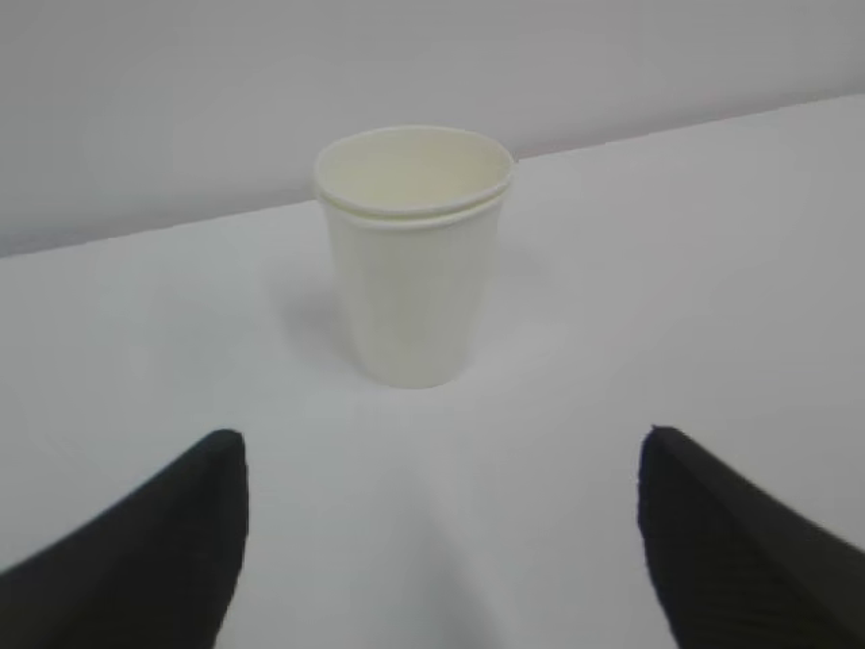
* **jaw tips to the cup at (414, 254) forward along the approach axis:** 4 inches
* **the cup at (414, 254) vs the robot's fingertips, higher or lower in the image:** higher
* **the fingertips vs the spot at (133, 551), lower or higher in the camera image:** higher
